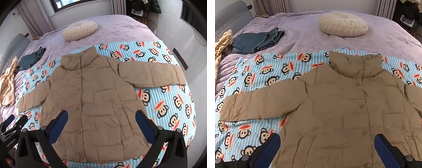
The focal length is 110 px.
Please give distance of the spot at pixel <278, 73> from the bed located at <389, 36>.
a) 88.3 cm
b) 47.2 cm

a)

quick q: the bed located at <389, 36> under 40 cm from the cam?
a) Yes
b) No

b)

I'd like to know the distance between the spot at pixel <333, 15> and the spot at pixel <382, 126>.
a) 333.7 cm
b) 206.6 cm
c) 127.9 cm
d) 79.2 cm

d)

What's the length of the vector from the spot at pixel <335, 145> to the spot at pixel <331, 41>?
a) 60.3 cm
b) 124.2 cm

a)

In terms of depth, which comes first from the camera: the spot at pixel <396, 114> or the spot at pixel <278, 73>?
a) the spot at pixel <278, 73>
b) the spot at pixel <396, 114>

b)

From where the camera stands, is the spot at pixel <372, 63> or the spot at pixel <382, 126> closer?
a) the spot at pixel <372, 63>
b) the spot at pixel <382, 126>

b)

